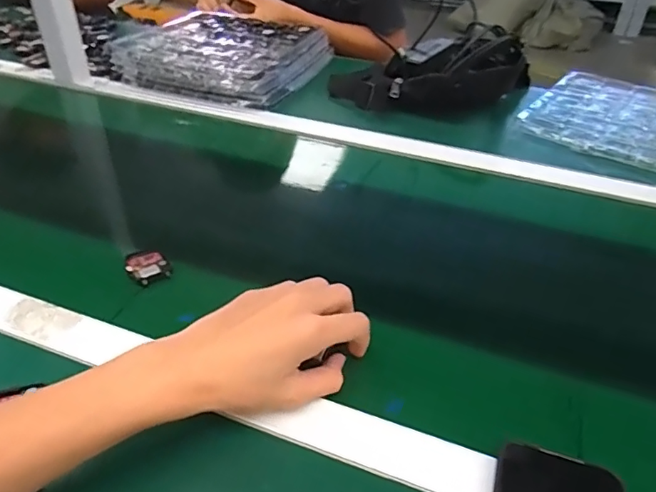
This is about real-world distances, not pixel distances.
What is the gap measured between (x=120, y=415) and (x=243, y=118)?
22.05 inches

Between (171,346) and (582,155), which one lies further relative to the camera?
(582,155)

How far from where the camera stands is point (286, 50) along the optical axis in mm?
880

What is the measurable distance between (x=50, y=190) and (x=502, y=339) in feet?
4.492

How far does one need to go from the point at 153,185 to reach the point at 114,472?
1.141 metres

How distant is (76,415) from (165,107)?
0.615 meters

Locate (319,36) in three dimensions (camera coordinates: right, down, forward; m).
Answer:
(-0.015, -0.373, 0.944)

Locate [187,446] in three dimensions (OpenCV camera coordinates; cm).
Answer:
(-9.7, 13.8, 36.8)

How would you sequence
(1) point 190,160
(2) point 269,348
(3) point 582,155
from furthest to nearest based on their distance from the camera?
1. (1) point 190,160
2. (3) point 582,155
3. (2) point 269,348

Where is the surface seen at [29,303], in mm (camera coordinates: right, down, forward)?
(-262, 50, 467)

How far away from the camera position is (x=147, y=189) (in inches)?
56.43

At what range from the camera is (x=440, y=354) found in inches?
47.97

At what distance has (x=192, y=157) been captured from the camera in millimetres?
1435

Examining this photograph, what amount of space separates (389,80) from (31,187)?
1239 mm

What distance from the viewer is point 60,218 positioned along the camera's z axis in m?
1.643

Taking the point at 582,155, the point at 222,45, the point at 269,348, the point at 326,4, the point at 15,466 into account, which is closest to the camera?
the point at 15,466

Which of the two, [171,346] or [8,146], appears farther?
[8,146]

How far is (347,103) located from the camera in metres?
0.865

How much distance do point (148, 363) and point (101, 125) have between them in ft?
2.276

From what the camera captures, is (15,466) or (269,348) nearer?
(15,466)

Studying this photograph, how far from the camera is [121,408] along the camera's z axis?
317 millimetres

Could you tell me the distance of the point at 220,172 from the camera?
141.2 cm

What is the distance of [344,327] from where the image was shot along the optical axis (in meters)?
0.388
